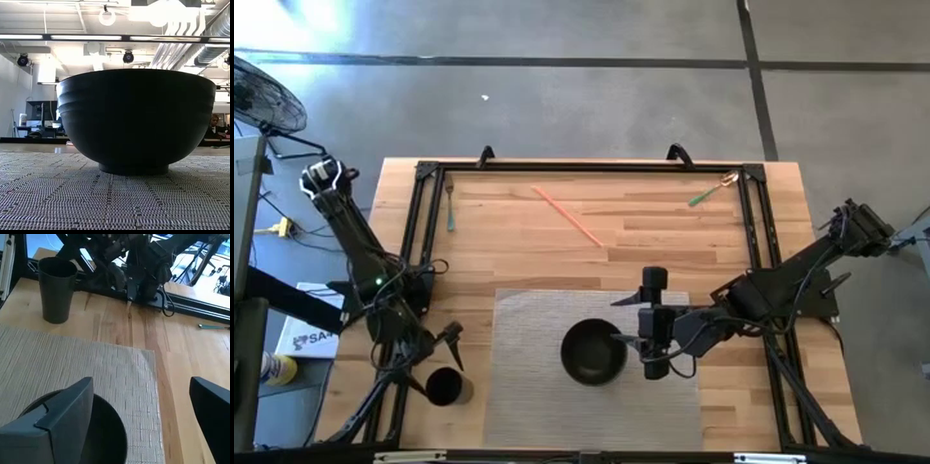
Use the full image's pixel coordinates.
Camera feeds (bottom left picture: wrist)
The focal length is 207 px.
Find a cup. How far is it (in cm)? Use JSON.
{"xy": [58, 288], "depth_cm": 42.8}
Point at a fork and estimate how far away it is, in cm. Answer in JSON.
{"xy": [224, 326], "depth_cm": 68.7}
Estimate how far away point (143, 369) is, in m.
0.475
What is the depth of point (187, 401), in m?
0.452
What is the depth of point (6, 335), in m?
0.435
